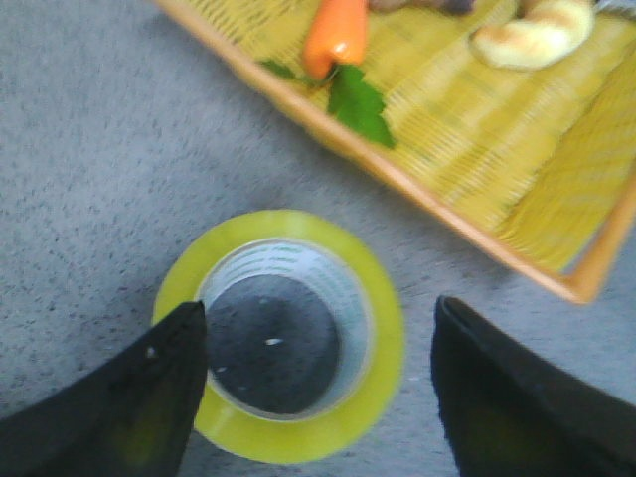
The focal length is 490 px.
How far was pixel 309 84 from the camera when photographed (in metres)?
0.32

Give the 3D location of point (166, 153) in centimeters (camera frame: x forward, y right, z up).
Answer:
(29.6, -9.2, 3.9)

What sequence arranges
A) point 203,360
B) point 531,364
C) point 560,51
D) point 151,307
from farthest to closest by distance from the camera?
1. point 560,51
2. point 151,307
3. point 203,360
4. point 531,364

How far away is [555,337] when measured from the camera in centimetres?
30.2

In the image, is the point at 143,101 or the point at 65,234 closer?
the point at 65,234

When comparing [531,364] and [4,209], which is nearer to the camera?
[531,364]

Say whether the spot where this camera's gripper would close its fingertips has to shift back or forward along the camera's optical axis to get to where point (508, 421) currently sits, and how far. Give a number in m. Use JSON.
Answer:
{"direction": "back", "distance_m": 0.037}

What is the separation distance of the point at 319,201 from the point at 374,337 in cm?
10.3

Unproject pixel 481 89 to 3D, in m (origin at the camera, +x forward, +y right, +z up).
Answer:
(0.365, 0.121, 0.096)

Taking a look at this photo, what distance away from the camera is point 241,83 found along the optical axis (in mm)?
328

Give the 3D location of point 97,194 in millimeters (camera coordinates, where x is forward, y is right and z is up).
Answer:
(276, -124, 14)

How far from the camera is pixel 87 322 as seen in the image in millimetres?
247

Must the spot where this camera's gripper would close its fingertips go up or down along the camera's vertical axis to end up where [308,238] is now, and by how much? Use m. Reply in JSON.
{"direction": "up", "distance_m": 0.024}

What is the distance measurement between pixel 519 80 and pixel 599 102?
0.201 ft

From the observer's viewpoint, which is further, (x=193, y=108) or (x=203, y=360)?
(x=193, y=108)

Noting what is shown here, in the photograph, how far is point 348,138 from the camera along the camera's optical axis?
248 mm

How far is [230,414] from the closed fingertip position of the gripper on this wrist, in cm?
9.9

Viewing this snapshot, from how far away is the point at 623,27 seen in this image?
17.02 inches

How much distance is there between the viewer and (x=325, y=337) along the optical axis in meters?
0.27

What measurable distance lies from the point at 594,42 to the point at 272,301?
0.35 m

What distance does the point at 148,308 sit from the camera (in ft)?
0.84

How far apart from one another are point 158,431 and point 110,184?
0.727 ft

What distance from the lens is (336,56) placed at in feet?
1.00

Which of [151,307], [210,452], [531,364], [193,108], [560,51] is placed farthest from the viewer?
[560,51]

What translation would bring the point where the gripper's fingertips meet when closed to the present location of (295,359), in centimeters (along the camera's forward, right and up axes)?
(14.6, -1.2, -4.2)

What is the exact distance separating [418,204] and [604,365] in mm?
166

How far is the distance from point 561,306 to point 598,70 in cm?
20.9
